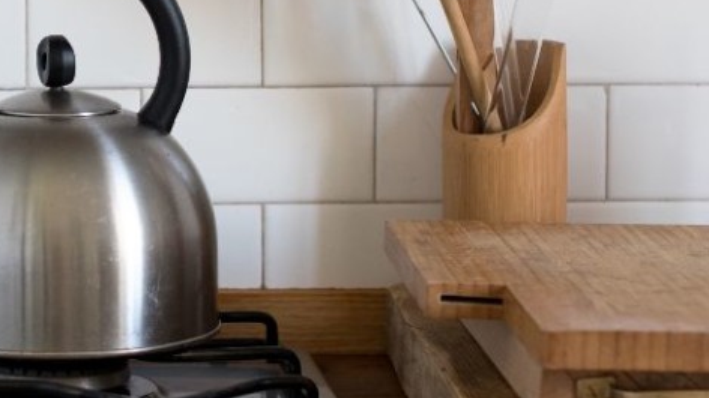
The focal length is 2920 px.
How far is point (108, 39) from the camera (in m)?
1.874
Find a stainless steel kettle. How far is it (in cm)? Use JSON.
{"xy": [41, 189], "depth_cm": 166.6}
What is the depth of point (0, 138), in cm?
169.2
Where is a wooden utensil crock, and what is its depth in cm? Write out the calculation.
Pixel: (511, 158)
Endpoints: (470, 217), (564, 45)
Size in pixels = √((564 - 470)² + (217 - 45)²) = 196 px
True size ≈ 11.9 cm
Distance from the camera = focal length × true size / size in pixels = 2920 × 11.9 / 196 = 177.3 cm
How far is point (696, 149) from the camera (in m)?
1.881
